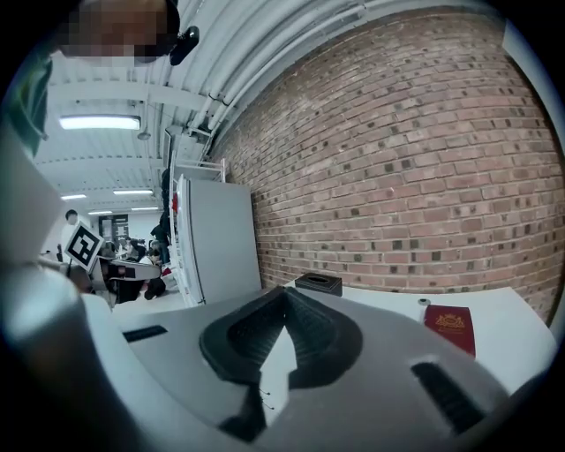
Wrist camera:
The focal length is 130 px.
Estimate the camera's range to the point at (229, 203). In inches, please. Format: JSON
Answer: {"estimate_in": 38.4}
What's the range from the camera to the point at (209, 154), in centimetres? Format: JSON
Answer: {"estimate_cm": 218.0}
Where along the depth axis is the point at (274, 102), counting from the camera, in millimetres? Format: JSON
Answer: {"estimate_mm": 951}
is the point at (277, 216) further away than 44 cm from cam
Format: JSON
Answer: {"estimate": true}
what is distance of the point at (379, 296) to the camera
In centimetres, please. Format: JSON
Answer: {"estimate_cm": 49.7}
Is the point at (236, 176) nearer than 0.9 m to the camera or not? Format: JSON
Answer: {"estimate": false}
